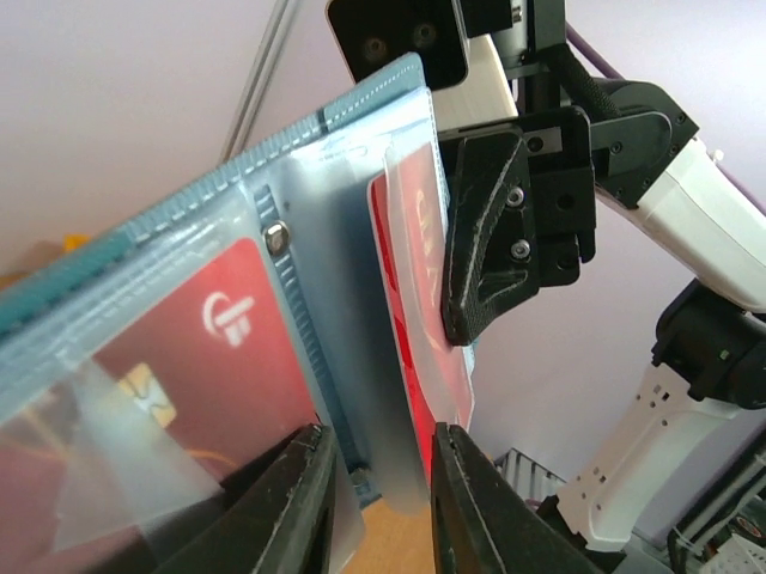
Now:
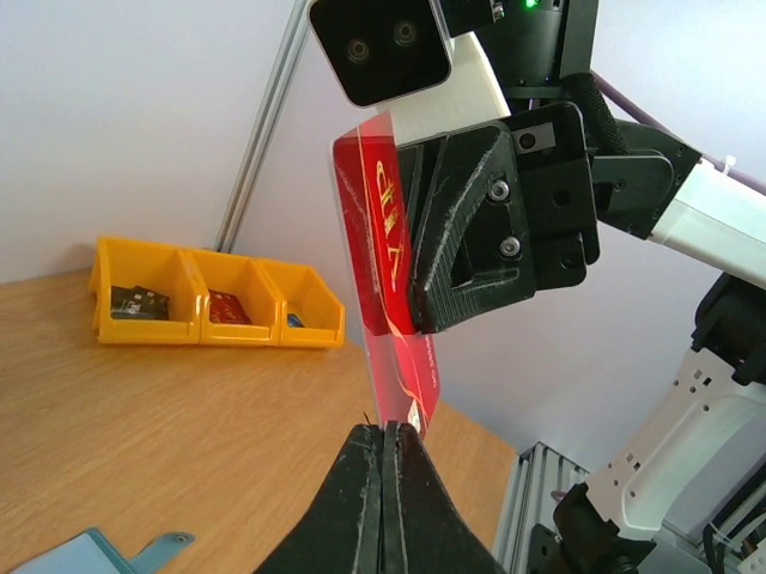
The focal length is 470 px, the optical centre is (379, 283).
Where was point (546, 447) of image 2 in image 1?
[519, 454]
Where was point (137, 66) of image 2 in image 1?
[109, 57]
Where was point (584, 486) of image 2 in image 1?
[555, 498]
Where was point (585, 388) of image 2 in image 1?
[559, 395]
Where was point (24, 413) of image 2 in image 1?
out of view
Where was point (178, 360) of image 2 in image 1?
hidden
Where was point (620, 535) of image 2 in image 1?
[588, 547]
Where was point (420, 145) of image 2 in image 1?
hidden
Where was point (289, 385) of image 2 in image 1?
hidden
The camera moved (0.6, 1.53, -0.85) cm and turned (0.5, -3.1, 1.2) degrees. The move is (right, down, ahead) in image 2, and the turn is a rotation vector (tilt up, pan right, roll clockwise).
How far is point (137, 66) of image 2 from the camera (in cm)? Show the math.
Same point in image 1: (109, 57)
Lens distortion: small
Without the rotation = (109, 57) rotated by (-0.5, 3.1, -1.2) degrees = (138, 74)
Parallax in y = 74 - 66 = 8 px, too small to triangulate
Depth ~ 61.8 cm
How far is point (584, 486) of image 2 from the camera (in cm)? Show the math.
Same point in image 1: (555, 498)
Lens distortion: small
Without the rotation = (555, 498) rotated by (-0.5, 3.1, -1.2) degrees = (590, 504)
Parallax in y = 504 - 486 = 18 px
Pixels from centre = 504 - 283 = 221 px
Depth = (focal length * move down - pixels from centre * move ahead) / parallax = (470 * 1.53 - 221 * (-0.85)) / 18 = (719.1 - (-187.85)) / 18 = 906.95 / 18 = 50.4 cm
